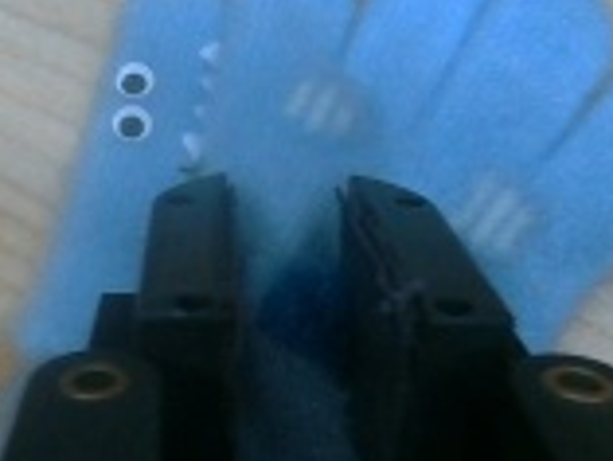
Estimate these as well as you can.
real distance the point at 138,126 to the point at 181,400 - 48 millimetres
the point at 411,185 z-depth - 108 millimetres
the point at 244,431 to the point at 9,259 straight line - 46 millimetres
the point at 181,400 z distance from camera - 74 millimetres
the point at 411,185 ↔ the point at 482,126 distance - 13 millimetres
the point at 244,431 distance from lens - 91 millimetres
